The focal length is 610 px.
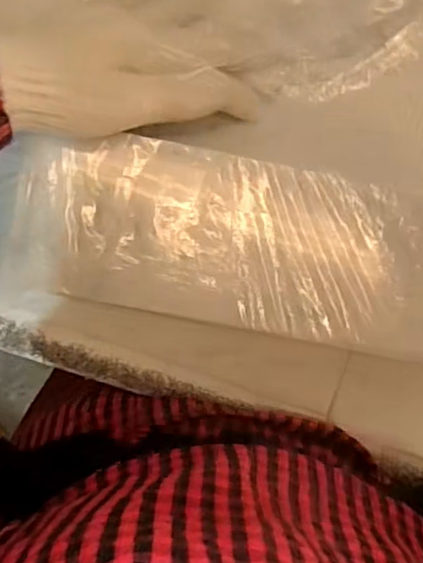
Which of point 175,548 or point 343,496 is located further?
point 343,496

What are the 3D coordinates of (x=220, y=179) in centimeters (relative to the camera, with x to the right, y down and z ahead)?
(0.5, -5.9, 36.1)

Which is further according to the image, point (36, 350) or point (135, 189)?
point (36, 350)

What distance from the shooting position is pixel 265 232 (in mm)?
359

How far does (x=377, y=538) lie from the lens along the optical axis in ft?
0.859

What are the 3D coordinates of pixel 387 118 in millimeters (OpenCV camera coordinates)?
(116, -107, 402)

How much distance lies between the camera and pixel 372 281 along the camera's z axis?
0.360 m

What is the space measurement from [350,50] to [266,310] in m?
0.180

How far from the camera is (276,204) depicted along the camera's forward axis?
0.359 meters

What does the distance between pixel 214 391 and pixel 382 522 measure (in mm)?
154

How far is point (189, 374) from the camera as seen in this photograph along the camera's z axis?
1.339ft

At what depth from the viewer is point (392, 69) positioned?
401mm

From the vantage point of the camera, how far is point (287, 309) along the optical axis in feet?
1.184

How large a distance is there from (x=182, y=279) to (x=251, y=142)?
0.105 meters

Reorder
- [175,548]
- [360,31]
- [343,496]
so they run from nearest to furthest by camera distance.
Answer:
1. [175,548]
2. [343,496]
3. [360,31]

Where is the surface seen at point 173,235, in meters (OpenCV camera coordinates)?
(-0.022, -0.027, 0.363)

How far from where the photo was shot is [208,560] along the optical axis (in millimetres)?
173

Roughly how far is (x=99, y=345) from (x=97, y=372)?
21mm

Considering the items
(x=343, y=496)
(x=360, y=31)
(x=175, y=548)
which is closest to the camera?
(x=175, y=548)

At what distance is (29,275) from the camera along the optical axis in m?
0.364

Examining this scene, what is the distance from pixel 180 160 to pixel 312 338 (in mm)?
131

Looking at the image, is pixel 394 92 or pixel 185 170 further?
pixel 394 92

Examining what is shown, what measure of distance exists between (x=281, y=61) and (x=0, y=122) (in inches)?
7.33
